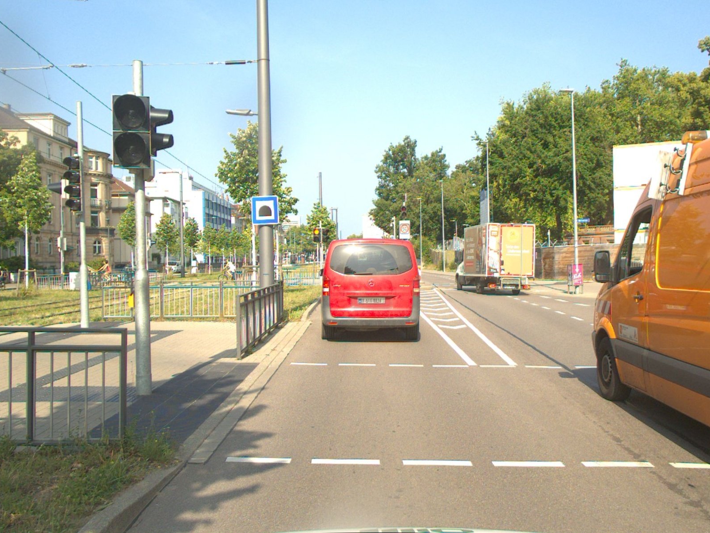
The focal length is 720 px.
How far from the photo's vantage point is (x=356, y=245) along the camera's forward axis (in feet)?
42.1

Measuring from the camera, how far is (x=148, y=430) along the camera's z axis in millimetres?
6287

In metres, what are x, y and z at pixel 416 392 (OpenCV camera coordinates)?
(0.72, 1.40, 8.32)

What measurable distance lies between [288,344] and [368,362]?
2.62m

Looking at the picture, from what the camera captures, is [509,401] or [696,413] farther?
[509,401]

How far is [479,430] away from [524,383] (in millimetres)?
2650

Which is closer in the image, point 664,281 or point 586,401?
point 664,281

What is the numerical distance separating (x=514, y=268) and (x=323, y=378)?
23.1 metres

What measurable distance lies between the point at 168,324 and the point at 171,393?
29.2 ft

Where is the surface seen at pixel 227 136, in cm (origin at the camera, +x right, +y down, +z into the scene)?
(-449, -438, 2542)

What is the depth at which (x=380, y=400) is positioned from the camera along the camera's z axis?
26.0 feet

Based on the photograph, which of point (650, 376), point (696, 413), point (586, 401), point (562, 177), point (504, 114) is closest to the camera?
point (696, 413)

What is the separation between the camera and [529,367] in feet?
33.6

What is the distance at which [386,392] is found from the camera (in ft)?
27.4

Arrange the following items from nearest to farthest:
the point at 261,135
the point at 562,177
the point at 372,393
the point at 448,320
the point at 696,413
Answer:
the point at 696,413 < the point at 372,393 < the point at 448,320 < the point at 261,135 < the point at 562,177

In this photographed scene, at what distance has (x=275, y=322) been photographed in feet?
50.7

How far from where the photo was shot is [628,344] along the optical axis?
24.5 feet

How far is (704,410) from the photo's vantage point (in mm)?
5769

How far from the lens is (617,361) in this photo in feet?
26.1

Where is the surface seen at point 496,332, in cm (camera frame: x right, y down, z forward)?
(298, 132, 1494)

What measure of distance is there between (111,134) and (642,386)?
6014mm

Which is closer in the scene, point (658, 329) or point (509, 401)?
point (658, 329)

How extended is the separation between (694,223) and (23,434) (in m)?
5.96
